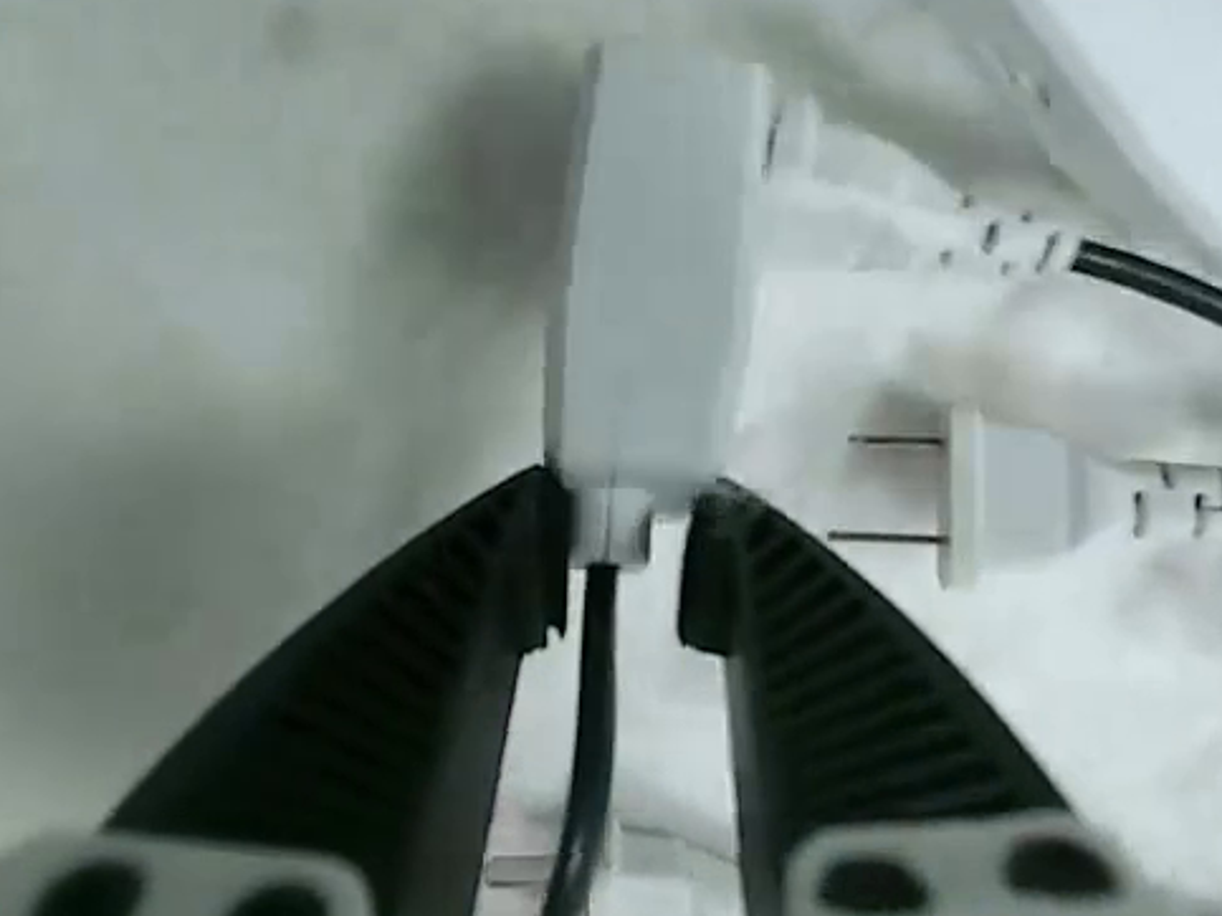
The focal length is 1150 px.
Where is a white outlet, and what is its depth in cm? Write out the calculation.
Pixel: (651, 266)
Edges: (556, 295), (749, 323)
Apparent span = √((749 − 556)² + (323 − 295)²) = 195 px
Actual span ≈ 2.3 cm
Depth = focal length × actual span ÷ apparent span = 1150 × 2.3 ÷ 195 = 13.6 cm
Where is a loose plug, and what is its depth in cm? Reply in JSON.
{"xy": [1025, 494], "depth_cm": 14.2}
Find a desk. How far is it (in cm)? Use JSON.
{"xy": [218, 64], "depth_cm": 15.6}
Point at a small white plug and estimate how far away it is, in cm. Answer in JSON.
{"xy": [608, 522], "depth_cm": 13.1}
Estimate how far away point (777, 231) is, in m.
0.143
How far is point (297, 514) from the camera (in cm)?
16.7
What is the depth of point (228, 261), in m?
0.161
